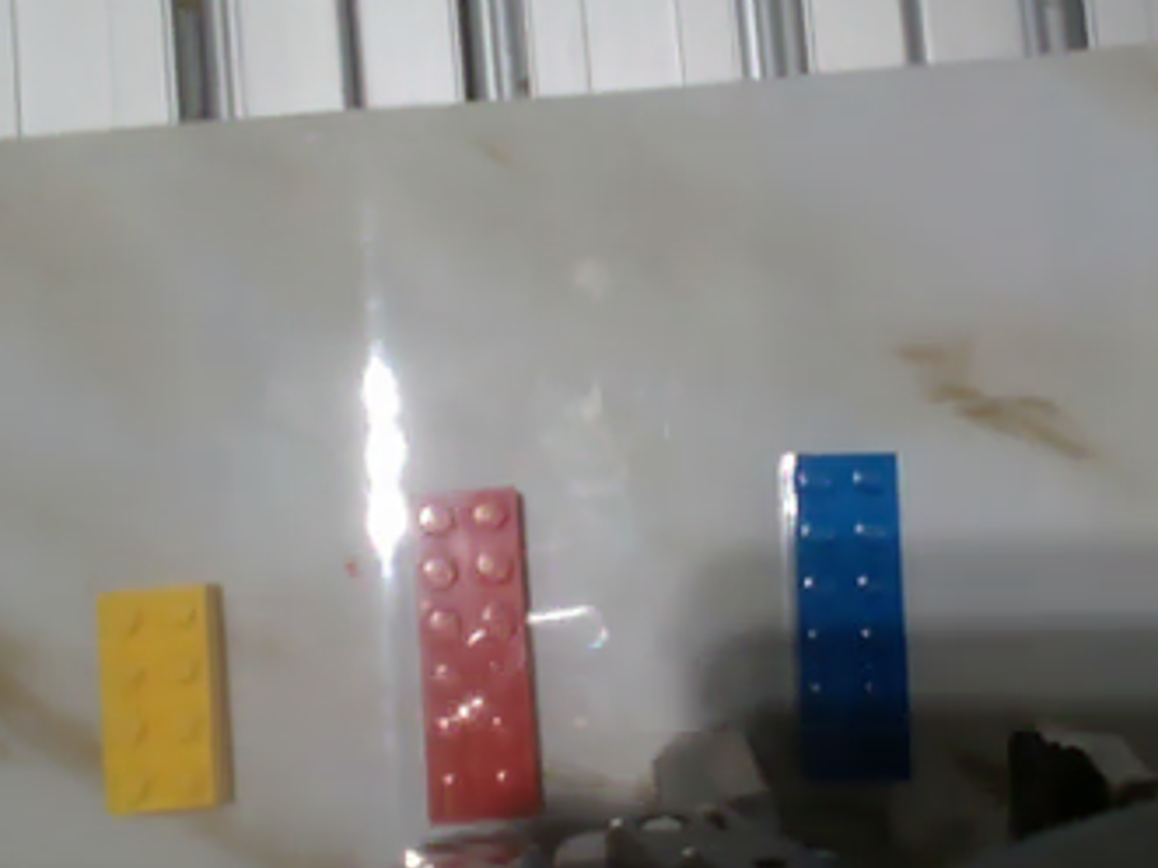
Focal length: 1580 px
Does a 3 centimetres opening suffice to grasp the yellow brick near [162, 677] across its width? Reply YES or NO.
YES
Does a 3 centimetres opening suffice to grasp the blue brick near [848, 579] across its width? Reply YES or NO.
YES
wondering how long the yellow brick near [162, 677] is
~3.2 centimetres
